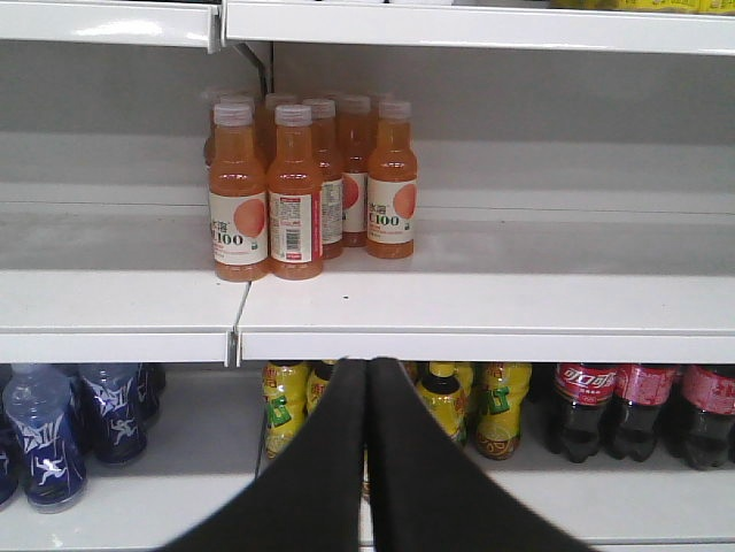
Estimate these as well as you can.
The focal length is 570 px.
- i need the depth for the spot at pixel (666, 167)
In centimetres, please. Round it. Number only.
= 89
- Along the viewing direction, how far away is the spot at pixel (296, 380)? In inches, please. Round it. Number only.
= 29
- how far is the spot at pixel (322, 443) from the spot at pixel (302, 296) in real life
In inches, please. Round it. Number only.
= 22
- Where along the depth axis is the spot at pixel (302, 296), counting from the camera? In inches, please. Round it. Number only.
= 25
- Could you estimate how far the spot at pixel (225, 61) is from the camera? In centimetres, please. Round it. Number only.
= 80
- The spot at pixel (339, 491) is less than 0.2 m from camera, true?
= Yes
